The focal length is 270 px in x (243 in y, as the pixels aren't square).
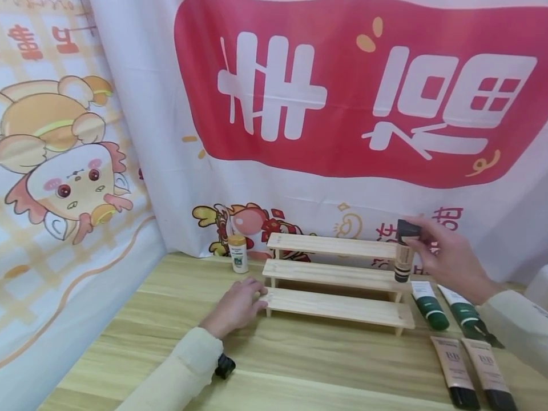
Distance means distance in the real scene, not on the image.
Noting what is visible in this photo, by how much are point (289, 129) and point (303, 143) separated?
4.0cm

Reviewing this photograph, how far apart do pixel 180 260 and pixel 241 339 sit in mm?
322

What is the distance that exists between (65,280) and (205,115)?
0.434 meters

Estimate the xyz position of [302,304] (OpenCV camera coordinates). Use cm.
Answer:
(5.8, 22.2, 55.5)

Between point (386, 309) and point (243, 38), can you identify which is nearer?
point (243, 38)

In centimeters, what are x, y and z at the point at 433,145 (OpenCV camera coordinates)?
(29.2, -12.1, 50.0)

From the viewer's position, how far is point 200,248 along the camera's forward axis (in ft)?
2.463

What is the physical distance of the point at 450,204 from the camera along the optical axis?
0.571 metres

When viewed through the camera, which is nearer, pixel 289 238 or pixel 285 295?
pixel 285 295

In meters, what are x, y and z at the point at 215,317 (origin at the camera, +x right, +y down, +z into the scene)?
(-0.098, 0.209, 0.461)

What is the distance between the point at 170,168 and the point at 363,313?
0.536 metres

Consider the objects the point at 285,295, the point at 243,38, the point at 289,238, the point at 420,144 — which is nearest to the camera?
the point at 243,38

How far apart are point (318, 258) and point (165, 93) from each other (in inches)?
21.11

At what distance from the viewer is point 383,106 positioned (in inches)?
18.95

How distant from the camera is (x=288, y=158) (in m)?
0.565

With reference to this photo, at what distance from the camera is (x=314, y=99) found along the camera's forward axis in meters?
0.482

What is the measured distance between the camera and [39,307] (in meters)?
0.462

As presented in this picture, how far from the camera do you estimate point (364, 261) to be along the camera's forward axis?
2.229 ft

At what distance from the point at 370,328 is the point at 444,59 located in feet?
1.785

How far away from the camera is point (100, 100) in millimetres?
526

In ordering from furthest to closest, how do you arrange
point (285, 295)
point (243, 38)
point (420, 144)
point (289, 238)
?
1. point (289, 238)
2. point (285, 295)
3. point (420, 144)
4. point (243, 38)

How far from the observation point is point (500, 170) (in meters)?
0.514
